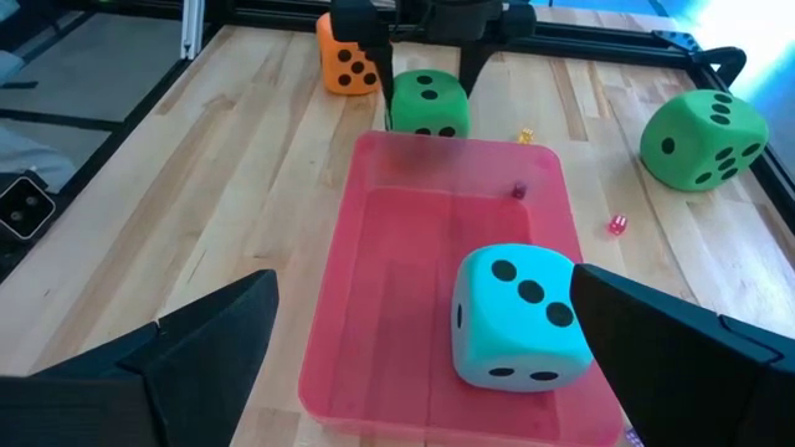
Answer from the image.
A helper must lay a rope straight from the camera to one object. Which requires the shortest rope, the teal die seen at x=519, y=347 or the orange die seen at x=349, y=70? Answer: the teal die
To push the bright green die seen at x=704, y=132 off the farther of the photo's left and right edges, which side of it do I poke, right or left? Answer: right
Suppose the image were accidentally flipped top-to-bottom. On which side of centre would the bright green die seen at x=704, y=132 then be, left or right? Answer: right
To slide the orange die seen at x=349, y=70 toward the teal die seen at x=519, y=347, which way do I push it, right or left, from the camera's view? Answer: right
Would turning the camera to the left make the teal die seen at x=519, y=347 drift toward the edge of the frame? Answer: yes
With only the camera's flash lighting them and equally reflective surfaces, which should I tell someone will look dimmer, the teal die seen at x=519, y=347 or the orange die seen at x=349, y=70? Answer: the orange die
